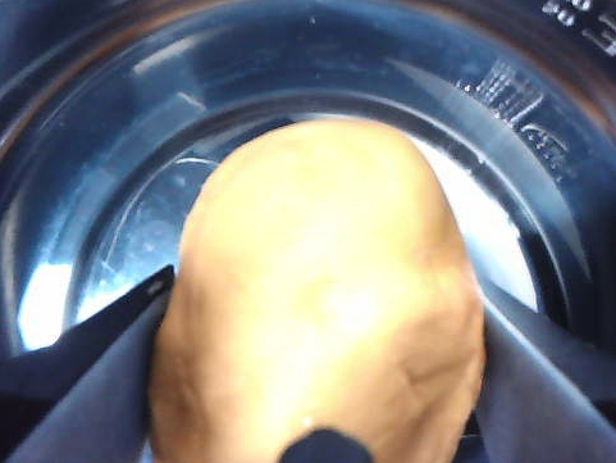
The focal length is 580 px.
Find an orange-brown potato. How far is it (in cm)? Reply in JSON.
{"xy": [327, 305], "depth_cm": 8.2}
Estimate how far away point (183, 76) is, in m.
0.156
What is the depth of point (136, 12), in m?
0.134
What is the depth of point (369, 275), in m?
0.084
